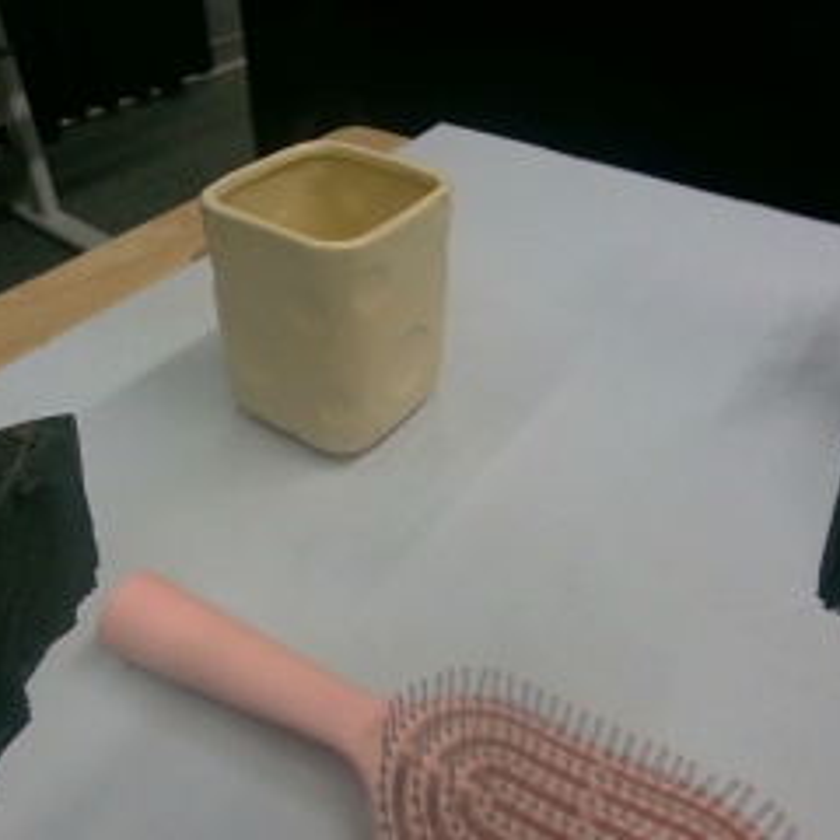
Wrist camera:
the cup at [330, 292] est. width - 9.9 cm
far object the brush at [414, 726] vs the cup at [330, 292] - the cup
